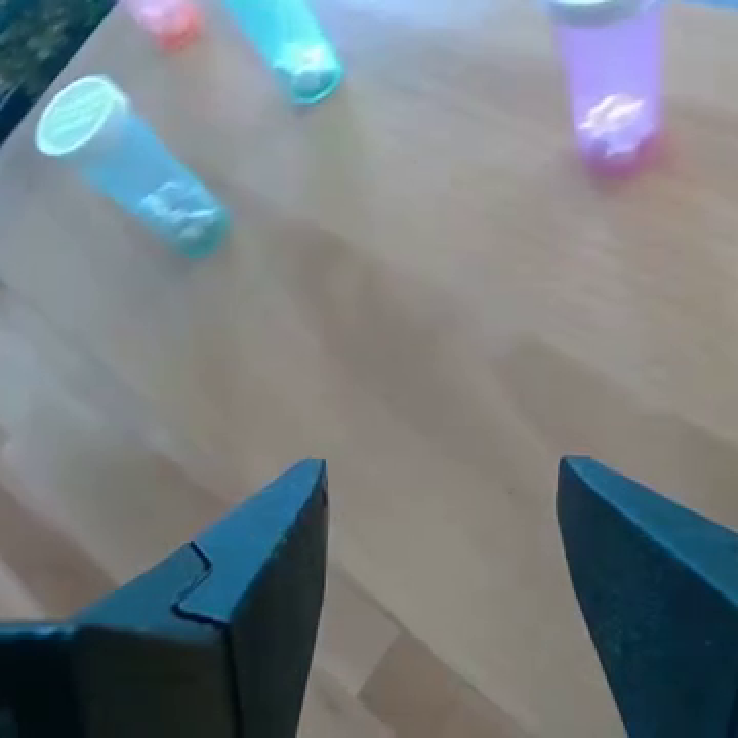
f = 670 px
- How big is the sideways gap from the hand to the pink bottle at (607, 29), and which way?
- right 35 millimetres
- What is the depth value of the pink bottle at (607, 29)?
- 141 millimetres
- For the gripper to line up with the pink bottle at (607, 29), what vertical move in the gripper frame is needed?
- up 74 millimetres
